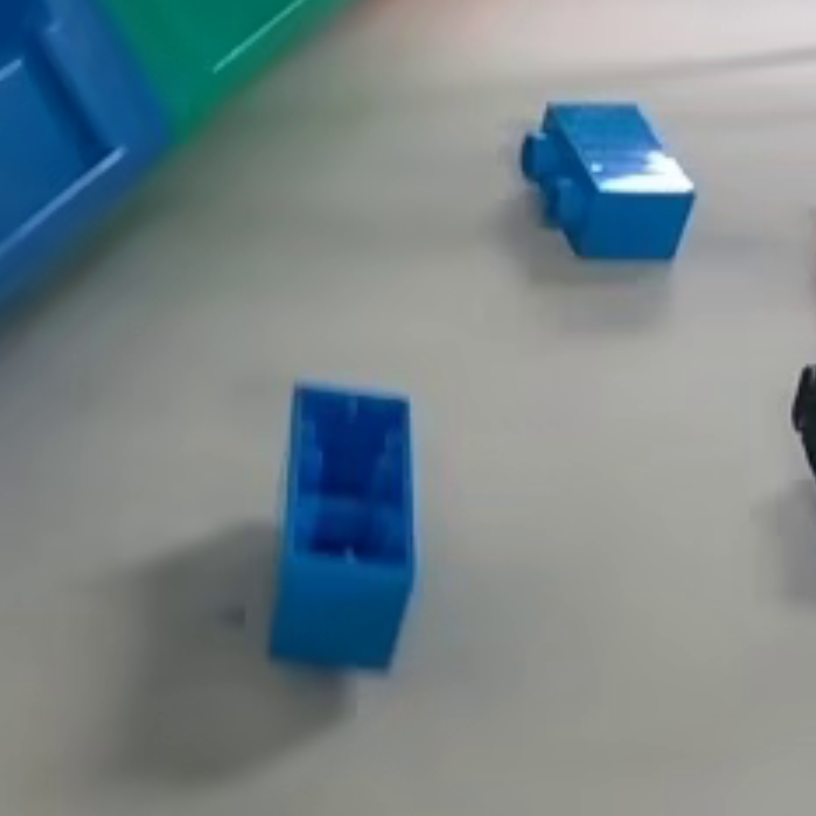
Width across the blue block seen at (351,488), please. (in cm) Answer: 1.6
distance camera the blue block seen at (351,488)
(in cm) Answer: 18.4
What's the physical length of the blue block seen at (351,488) in cm? Answer: 3.6
